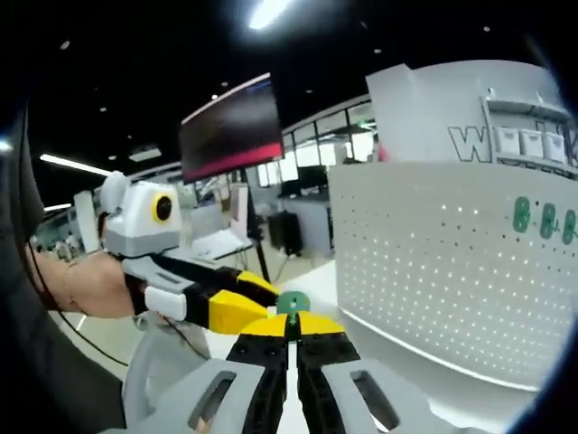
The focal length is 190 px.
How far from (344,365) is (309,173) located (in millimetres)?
2956

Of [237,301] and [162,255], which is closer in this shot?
[237,301]

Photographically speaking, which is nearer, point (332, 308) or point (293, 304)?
point (293, 304)

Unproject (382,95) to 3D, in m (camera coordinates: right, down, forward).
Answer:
(1.302, -1.858, 2.084)

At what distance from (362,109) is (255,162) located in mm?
3476

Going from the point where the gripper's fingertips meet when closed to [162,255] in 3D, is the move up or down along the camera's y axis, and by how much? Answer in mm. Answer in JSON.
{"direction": "up", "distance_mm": 26}

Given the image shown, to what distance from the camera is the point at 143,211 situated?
0.12 m

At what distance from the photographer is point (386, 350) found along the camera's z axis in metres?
0.31

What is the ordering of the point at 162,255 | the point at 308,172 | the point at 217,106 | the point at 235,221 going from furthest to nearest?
1. the point at 308,172
2. the point at 235,221
3. the point at 217,106
4. the point at 162,255

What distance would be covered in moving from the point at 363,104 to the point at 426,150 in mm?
1761

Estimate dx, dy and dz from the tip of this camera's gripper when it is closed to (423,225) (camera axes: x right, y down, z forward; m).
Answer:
(0.189, -0.053, 0.116)

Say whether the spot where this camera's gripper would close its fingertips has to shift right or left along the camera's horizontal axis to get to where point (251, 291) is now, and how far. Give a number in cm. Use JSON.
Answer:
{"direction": "left", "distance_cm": 4.6}

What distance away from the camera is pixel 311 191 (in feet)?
9.41

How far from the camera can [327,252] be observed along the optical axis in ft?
8.17

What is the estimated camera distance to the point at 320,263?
2429 mm

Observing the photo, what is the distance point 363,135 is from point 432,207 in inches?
145.76

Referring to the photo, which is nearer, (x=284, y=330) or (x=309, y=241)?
(x=284, y=330)

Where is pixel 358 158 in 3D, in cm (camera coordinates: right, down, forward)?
(133.2, -132.3, 357.3)

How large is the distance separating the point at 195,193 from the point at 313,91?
11.569ft

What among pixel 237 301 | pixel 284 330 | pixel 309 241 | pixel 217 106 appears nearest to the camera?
pixel 284 330

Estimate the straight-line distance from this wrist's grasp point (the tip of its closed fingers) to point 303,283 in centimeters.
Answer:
53.8

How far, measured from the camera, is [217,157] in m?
0.72

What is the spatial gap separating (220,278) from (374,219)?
275 millimetres

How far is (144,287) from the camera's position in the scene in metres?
0.10

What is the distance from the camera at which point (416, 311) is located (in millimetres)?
275

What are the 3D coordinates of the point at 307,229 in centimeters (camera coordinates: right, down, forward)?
(20.8, 7.4, 263.8)

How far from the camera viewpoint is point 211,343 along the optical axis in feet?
1.31
